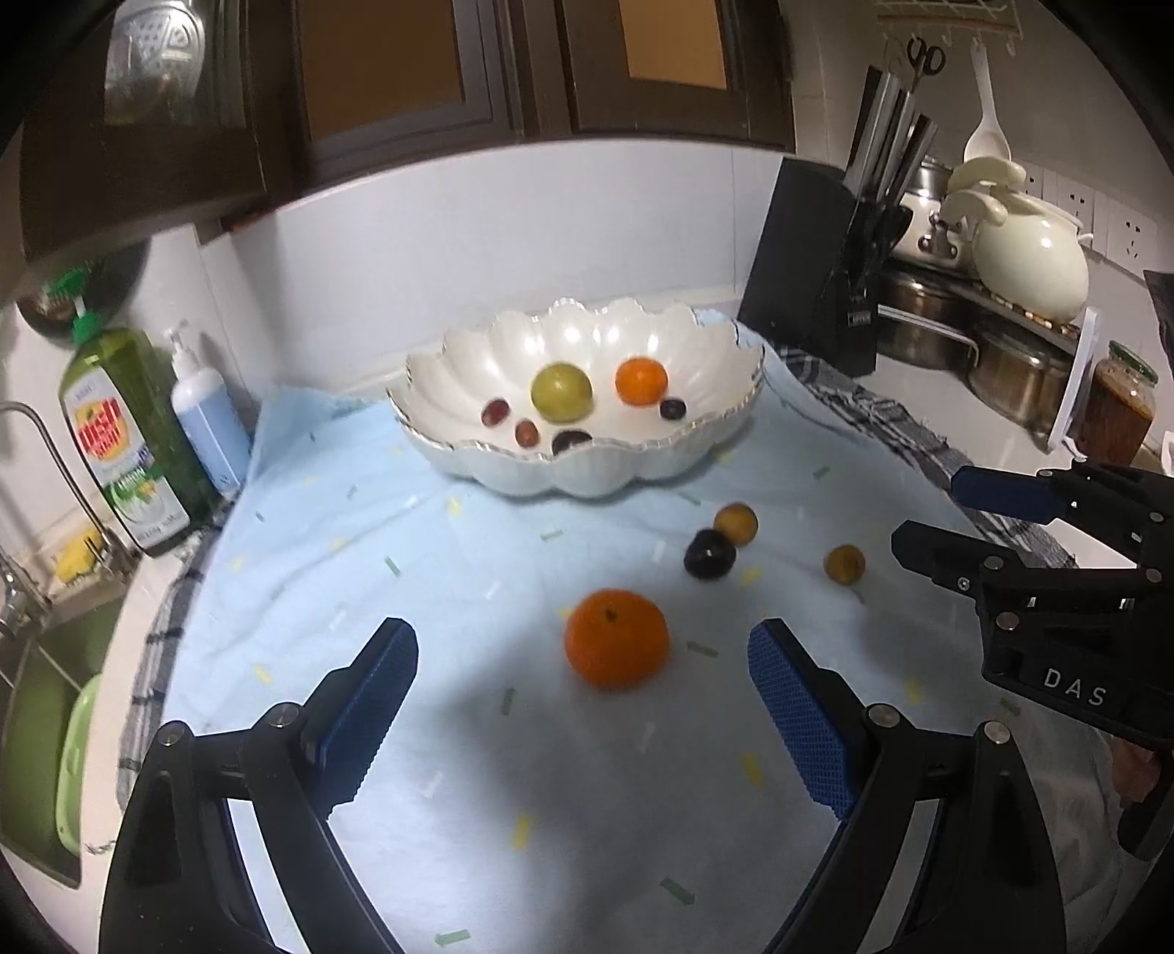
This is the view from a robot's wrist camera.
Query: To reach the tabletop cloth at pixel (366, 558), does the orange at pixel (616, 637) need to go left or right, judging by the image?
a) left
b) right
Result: a
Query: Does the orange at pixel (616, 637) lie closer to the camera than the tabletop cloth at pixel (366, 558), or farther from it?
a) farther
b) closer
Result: b
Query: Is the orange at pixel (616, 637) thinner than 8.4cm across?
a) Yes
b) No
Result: a
